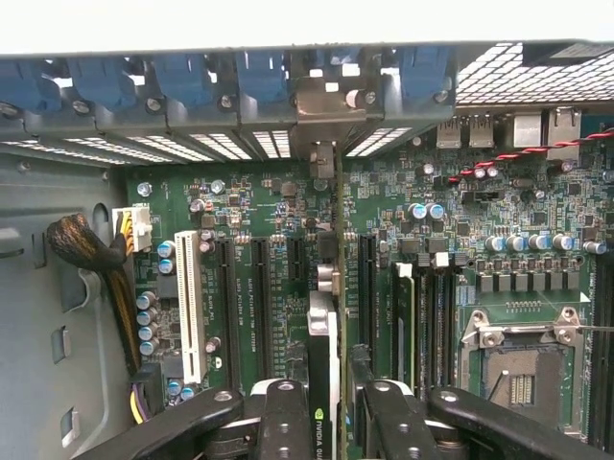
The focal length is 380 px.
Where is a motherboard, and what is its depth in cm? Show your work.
Position in the image: (470, 268)
Edge pixels: (133, 260), (593, 291)
Size in pixels = √((593 - 133)² + (291 - 260)²) = 461 px
True size ≈ 27.8 cm
Depth = focal length × true size / size in pixels = 380 × 27.8 / 461 = 22.9 cm
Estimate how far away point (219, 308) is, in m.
0.224
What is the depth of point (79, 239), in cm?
15.2
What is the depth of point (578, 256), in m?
0.225
